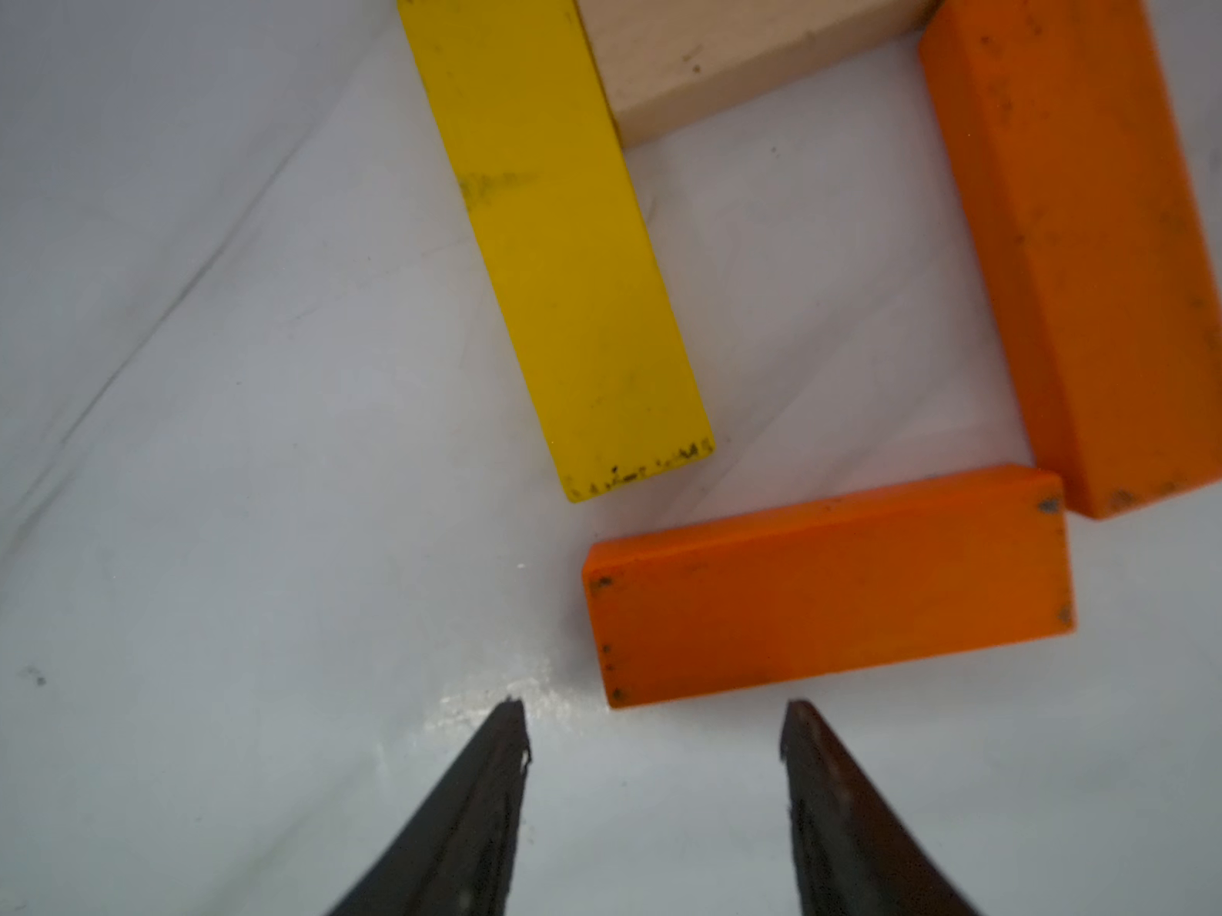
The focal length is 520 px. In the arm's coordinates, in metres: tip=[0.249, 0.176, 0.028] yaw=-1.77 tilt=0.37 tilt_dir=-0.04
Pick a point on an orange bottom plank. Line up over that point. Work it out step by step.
Orange bottom plank: pixel (829, 584)
Where the gripper would land: (656, 711)
Offset right in the picture ≈ 0.033 m
Offset up in the picture ≈ 0.025 m
Picture right, in the arm's axes = (cos(yaw), sin(yaw)) = (cos(-1.77), sin(-1.77)) = (-0.198, -0.980)
Picture up, in the arm's axes = (-sin(yaw), cos(yaw)) = (0.980, -0.198)
Move = offset right · picture right + offset up · picture up = 0.033 · (-0.198, -0.980) + 0.025 · (0.980, -0.198) = (0.018, -0.037) m
New position = tip + move = (0.249, 0.176) + (0.018, -0.037) = (0.267, 0.139) m
Length of the move = √(0.018² + (-0.037)²) = 0.041 m
Lined up already (within 0.02 m)? 0.041 ≥ 0.02, so no
